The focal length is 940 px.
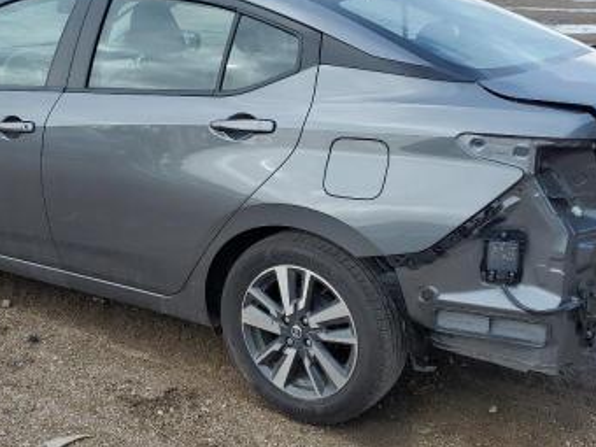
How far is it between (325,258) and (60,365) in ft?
4.72

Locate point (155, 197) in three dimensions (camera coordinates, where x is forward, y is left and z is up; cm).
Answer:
(372, 57, 10)

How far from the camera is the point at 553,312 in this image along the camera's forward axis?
3083mm

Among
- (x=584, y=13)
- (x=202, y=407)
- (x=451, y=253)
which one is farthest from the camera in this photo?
(x=584, y=13)

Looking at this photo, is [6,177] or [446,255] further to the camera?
[6,177]

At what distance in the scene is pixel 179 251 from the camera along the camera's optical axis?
3724 mm

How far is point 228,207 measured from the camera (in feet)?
11.5

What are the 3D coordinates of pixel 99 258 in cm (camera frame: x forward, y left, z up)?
(397, 85, -15)

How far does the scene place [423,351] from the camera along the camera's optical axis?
339cm

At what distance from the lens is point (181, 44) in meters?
3.79

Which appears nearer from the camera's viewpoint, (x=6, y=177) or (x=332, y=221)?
(x=332, y=221)

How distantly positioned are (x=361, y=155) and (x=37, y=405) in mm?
1652

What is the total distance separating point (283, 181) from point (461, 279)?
2.36 feet

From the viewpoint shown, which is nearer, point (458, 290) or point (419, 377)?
point (458, 290)

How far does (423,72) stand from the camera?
10.9ft

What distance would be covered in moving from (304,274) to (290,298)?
12 centimetres

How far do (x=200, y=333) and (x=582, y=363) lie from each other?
5.61 feet

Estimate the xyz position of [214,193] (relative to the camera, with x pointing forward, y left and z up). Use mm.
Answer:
(3550, 317, 113)

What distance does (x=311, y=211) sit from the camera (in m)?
3.32

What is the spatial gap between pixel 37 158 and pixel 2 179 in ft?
0.89

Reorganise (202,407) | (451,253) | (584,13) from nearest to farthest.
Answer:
1. (451,253)
2. (202,407)
3. (584,13)

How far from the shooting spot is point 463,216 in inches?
122

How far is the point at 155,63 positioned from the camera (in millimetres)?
3832
